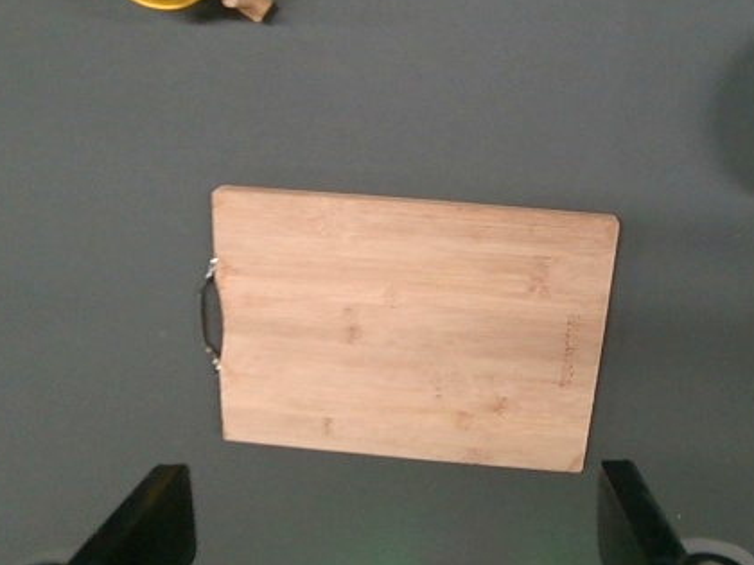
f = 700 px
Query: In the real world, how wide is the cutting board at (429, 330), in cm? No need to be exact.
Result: 33
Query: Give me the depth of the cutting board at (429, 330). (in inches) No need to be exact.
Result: 23
